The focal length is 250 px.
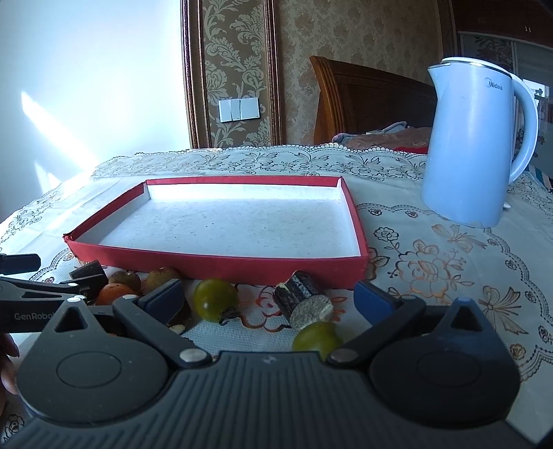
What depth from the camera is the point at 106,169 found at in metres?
0.646

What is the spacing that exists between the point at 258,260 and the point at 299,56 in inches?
47.54

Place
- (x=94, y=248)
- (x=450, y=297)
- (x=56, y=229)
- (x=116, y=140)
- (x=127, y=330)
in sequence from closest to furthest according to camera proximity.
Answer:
(x=127, y=330) → (x=450, y=297) → (x=94, y=248) → (x=56, y=229) → (x=116, y=140)

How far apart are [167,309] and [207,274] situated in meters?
0.114

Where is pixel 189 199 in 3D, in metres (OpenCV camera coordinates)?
(-0.122, -0.029, 0.388)

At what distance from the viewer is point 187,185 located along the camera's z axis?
0.386 metres

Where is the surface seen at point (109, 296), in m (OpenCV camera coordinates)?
(-0.118, 0.058, 0.159)

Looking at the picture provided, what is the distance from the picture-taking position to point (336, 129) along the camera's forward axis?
1.153 metres

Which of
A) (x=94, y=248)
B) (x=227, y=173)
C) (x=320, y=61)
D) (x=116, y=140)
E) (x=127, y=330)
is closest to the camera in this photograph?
(x=127, y=330)

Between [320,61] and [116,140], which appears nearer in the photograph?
[116,140]

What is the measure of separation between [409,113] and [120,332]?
1947 millimetres

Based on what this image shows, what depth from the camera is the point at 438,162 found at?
0.305 meters

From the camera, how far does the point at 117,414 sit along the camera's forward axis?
0.105 feet

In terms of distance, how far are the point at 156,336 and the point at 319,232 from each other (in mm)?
241

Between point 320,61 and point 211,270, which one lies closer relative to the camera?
point 211,270

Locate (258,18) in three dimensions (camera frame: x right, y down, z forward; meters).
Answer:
(-0.043, -0.846, 0.846)

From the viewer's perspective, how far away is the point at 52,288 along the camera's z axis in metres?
0.117

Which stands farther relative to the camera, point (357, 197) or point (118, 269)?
point (357, 197)

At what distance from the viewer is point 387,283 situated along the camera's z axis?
207 mm

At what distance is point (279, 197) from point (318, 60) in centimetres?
105.4

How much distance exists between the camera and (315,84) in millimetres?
1178

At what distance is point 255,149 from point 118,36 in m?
0.726

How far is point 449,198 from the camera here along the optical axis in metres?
0.296
